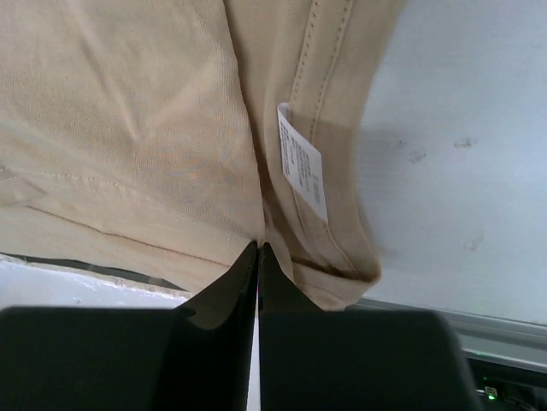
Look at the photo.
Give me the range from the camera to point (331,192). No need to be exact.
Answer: 14 cm.
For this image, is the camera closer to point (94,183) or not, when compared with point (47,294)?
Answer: Yes.
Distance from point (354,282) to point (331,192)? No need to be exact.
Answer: 6 cm.
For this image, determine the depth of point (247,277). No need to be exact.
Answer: 10 cm.
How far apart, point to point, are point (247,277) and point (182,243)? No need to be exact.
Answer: 10 cm.
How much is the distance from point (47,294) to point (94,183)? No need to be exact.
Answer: 20 cm.
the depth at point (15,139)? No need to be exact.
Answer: 16 cm.
